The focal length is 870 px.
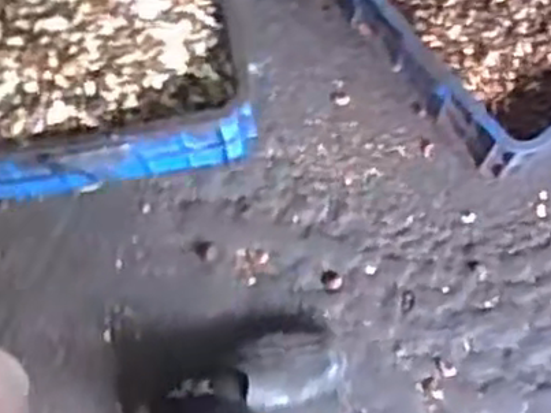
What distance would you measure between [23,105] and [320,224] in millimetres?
418

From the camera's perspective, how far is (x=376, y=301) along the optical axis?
1.233m

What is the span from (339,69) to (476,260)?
0.348m

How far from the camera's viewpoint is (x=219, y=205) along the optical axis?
4.159 ft

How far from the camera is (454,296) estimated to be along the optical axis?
1.222 meters

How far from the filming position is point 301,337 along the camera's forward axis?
48.17 inches

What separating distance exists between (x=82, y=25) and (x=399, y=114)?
44.7 centimetres

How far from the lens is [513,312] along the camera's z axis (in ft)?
3.965

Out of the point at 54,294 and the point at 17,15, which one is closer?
the point at 17,15

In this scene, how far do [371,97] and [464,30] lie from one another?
0.185m

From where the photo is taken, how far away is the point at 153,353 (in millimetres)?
1214

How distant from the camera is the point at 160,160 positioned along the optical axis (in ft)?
3.747

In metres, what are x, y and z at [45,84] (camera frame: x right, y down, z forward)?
(-0.260, -0.145, 1.083)

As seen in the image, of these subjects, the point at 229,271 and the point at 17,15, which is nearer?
the point at 17,15

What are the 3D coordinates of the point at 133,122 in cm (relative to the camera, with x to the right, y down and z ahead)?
(-16.5, -10.3, 109.7)

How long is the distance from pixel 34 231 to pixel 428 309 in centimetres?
53.9

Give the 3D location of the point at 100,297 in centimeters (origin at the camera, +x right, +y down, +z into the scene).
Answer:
(-22.0, 11.6, 122.9)

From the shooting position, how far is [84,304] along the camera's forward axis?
1.225m

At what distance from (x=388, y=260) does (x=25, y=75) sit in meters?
0.527

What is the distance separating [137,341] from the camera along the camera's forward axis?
121.6cm
